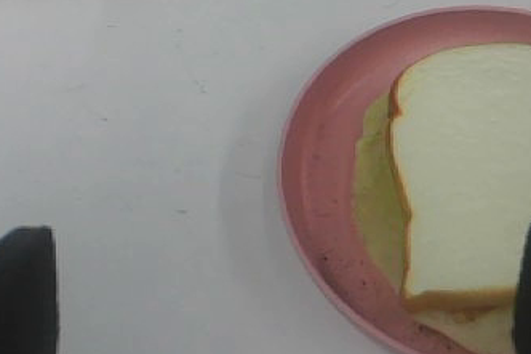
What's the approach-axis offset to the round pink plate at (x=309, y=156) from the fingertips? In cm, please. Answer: 28.8
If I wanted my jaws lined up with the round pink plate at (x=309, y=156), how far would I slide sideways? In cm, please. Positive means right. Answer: 1.9
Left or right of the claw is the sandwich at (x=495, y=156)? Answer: right
